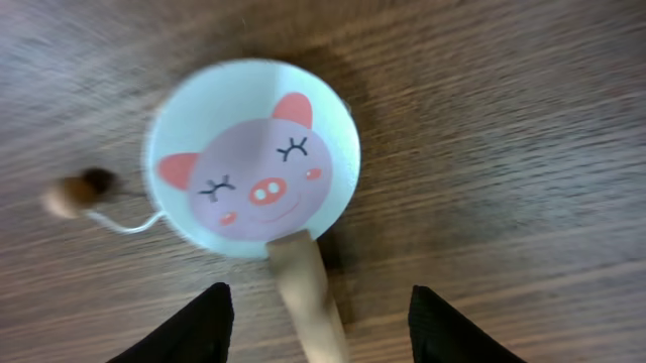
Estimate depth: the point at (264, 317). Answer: Close to 120 millimetres.
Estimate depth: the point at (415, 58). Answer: Close to 80 millimetres.
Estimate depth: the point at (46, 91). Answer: Close to 87 millimetres.
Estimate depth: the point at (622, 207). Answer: Close to 95 millimetres.
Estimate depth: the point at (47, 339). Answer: Close to 130 millimetres.
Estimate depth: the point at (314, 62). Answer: Close to 81 millimetres.
